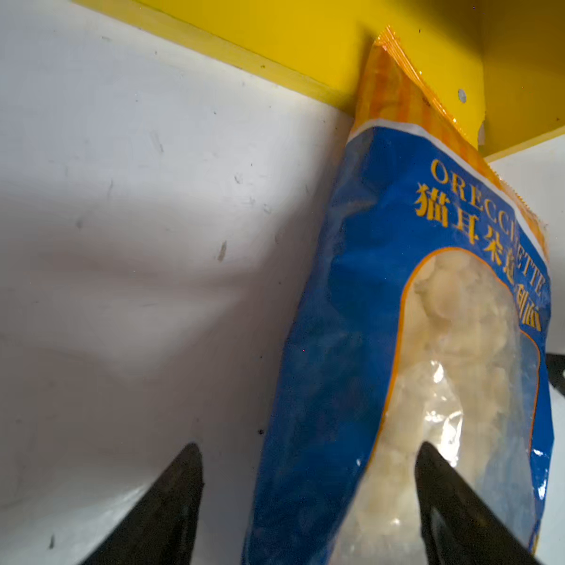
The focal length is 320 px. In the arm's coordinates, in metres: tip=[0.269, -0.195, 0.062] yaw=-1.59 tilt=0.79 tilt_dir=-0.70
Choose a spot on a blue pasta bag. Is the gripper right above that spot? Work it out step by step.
Blue pasta bag: at (414, 361)
Going straight down, the gripper lands at: (239, 415)
Error right in the picture ≈ 0.044 m
Error up in the picture ≈ 0.024 m
Picture right, in the arm's axes = (cos(yaw), sin(yaw)) = (cos(-1.59), sin(-1.59)) = (-0.019, -1.000)
Picture up, in the arm's axes = (-sin(yaw), cos(yaw)) = (1.000, -0.019)
Move = error right · picture right + error up · picture up = 0.044 · (-0.019, -1.000) + 0.024 · (1.000, -0.019) = (0.023, -0.044) m
Goal = tip + move = (0.269, -0.195) + (0.023, -0.044) = (0.292, -0.239) m
Length of the move = √(0.023² + (-0.044)²) = 0.050 m
Lined up (within 0.02 m)? 0.050 ≥ 0.02, so no
